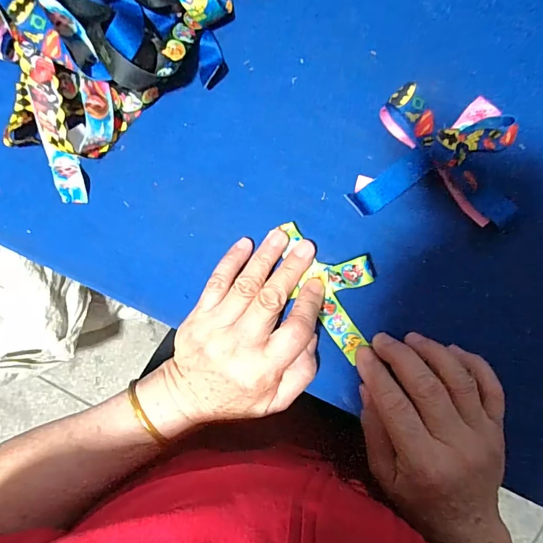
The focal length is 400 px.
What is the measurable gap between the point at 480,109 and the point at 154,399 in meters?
0.326

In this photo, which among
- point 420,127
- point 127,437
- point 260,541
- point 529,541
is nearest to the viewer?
point 260,541

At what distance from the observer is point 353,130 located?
0.304 metres

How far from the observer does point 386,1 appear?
29.9 cm

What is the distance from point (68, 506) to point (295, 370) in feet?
0.646

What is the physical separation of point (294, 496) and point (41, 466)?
195 millimetres

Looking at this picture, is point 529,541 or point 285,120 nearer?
point 285,120

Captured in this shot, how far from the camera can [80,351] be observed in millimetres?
1103

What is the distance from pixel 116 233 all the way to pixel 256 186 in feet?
0.390

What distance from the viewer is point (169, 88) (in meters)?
0.309

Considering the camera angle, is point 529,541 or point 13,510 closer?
point 13,510

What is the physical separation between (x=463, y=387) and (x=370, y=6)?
285 mm

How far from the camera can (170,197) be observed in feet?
1.034

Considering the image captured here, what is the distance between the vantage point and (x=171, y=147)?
1.031ft

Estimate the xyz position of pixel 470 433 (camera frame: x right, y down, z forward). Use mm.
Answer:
(138, 112, 268)

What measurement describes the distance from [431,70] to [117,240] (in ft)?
0.900

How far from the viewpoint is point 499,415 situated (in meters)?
0.277

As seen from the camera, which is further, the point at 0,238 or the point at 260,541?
the point at 0,238

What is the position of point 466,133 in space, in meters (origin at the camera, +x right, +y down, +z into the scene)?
(0.136, -0.096, 0.278)

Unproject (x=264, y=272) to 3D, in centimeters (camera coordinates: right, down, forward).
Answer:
(-0.5, 0.1, 29.6)

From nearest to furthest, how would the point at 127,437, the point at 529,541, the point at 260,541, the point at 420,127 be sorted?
the point at 260,541 → the point at 420,127 → the point at 127,437 → the point at 529,541

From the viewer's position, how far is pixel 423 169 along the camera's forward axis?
287 millimetres

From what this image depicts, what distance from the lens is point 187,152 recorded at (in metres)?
0.314
